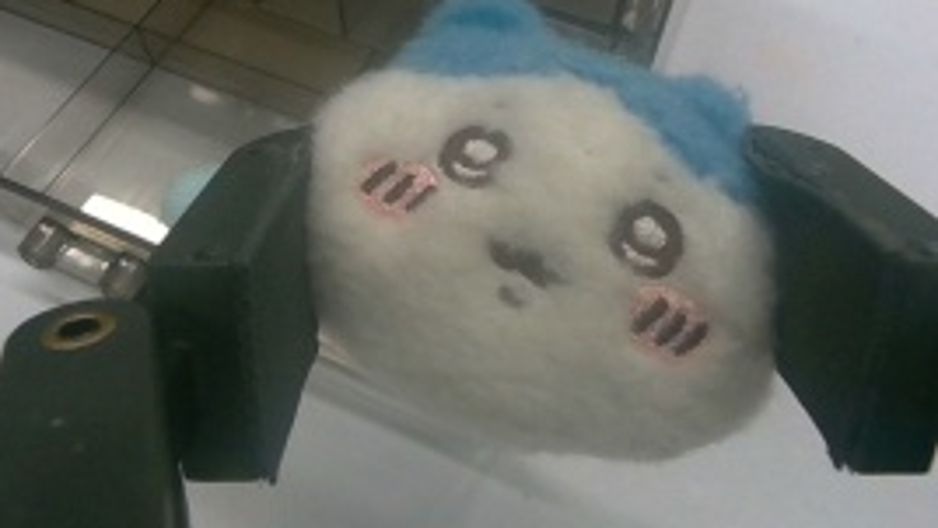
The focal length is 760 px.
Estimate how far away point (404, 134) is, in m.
0.08
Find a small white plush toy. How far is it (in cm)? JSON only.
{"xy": [544, 284], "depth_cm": 7.1}
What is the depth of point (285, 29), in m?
0.26
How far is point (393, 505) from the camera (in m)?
0.18
